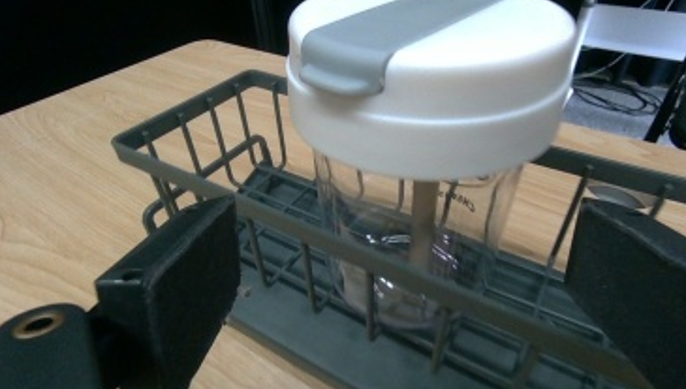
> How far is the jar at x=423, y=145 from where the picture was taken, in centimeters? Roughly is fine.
The depth is 10 cm.
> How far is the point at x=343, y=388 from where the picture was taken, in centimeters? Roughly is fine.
The depth is 19 cm.
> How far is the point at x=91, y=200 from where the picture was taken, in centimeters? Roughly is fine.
The depth is 32 cm.
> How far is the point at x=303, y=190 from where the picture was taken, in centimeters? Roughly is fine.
The depth is 29 cm.
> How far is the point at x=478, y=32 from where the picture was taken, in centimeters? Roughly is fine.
The depth is 10 cm.
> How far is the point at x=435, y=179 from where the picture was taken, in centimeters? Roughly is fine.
The depth is 10 cm.
